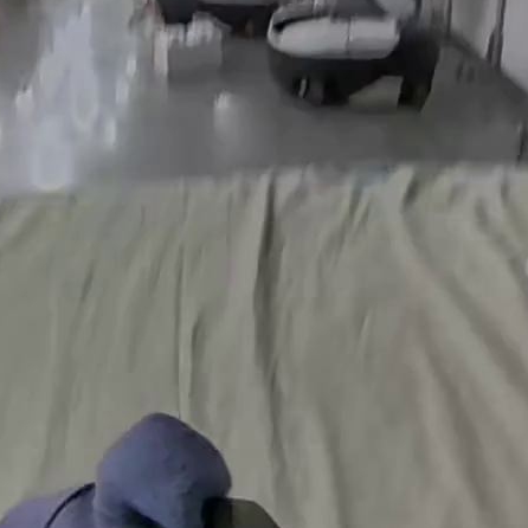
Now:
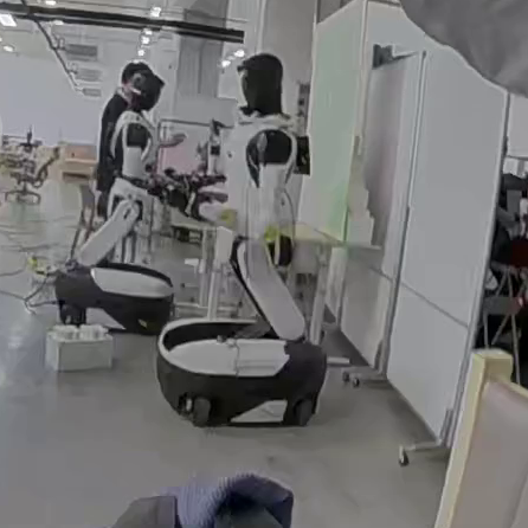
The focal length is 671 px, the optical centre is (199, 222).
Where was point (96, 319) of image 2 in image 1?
[202, 23]
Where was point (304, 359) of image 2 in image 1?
[417, 38]
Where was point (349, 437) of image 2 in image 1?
[466, 123]
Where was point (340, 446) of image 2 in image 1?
[457, 131]
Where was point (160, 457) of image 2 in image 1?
[276, 145]
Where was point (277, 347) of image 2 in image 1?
[388, 26]
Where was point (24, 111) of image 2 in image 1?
out of view
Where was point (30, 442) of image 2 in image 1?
[145, 137]
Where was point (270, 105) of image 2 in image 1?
out of view
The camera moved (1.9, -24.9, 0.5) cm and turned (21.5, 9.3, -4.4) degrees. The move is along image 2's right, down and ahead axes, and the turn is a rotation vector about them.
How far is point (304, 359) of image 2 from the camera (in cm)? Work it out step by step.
Match in image 1: (417, 38)
Lens distortion: too large to triangulate
Estimated depth ≈ 279.9 cm
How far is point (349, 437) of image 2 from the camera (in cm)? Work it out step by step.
Match in image 1: (466, 123)
Lens distortion: too large to triangulate
Estimated depth ≈ 270.5 cm
